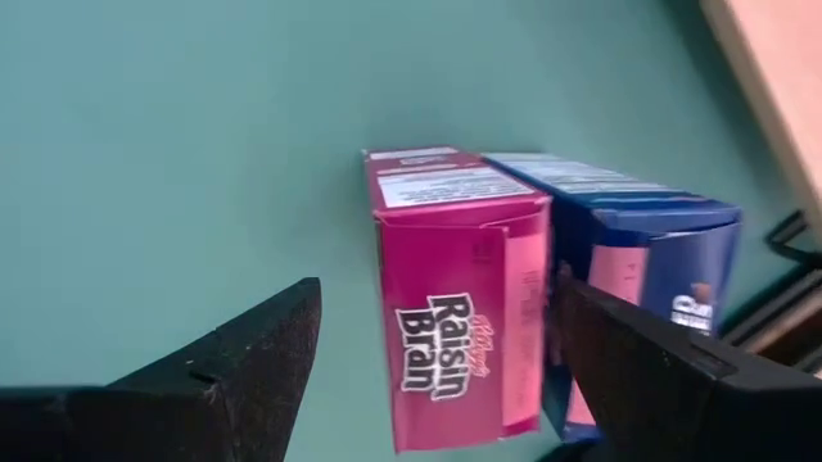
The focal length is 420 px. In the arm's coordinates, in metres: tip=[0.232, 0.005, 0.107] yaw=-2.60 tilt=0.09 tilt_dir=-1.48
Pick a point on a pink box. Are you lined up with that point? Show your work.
Pink box: pixel (457, 289)
Where the gripper would land: (446, 292)
Offset right in the image ≈ 0.003 m
Offset up in the image ≈ 0.001 m
Image right, in the arm's axes = (cos(yaw), sin(yaw)) = (cos(-2.60), sin(-2.60)) = (-0.857, -0.516)
Image up, in the arm's axes = (-sin(yaw), cos(yaw)) = (0.516, -0.857)
Move = offset right * image right + offset up * image up = 0.003 * (-0.857, -0.516) + 0.001 * (0.516, -0.857) = (-0.002, -0.002) m
Target = tip + move = (0.232, 0.005) + (-0.002, -0.002) = (0.230, 0.003) m
Length of the move = sqrt((-0.002)^2 + (-0.002)^2) = 0.003 m
Lined up (within 0.02 m)? 0.003 < 0.02, so yes
